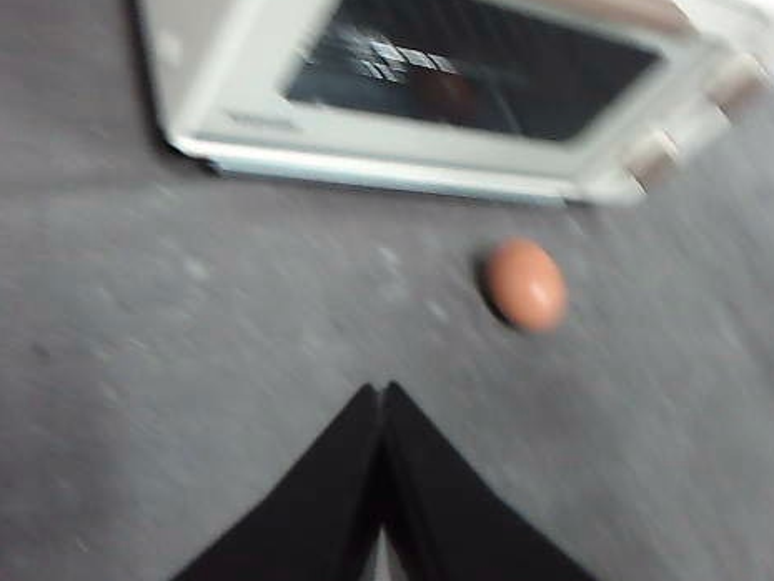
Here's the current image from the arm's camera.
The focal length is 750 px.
the egg left or right of hand:
right
the egg forward distance from tips along the approach axis (cm):
31.9
